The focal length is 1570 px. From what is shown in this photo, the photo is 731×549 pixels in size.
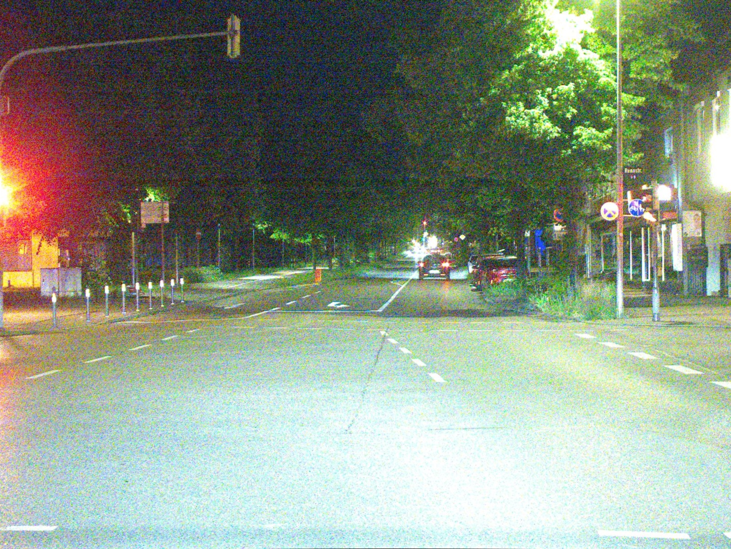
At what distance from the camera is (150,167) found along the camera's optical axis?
5941cm

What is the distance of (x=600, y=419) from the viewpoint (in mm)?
14644

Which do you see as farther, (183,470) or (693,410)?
(693,410)

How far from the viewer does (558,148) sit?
40111 mm

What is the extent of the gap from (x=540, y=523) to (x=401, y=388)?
911 cm

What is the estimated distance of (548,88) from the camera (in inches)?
1514

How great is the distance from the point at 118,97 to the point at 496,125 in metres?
21.1

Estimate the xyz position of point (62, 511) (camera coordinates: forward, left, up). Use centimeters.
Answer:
(922, 178, -138)

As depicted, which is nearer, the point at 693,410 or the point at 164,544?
the point at 164,544

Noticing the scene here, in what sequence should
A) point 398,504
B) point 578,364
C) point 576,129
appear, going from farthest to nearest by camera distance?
point 576,129 → point 578,364 → point 398,504

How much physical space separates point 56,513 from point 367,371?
1162cm

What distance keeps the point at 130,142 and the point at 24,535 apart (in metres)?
51.6

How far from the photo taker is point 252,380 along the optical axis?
1893cm

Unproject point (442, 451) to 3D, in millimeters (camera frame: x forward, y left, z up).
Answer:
(12067, -595, -1355)

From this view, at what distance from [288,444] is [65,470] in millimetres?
2117

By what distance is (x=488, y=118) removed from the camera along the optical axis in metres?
40.9

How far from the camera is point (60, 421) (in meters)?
14.0

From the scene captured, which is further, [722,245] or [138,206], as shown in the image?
[138,206]

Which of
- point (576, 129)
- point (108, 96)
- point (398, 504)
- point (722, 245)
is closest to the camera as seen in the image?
point (398, 504)

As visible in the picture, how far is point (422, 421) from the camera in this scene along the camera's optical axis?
1432 cm

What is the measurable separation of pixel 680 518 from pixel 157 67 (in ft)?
181

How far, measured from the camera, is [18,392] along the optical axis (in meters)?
16.8

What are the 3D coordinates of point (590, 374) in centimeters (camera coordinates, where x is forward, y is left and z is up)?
(2053, -296, -131)
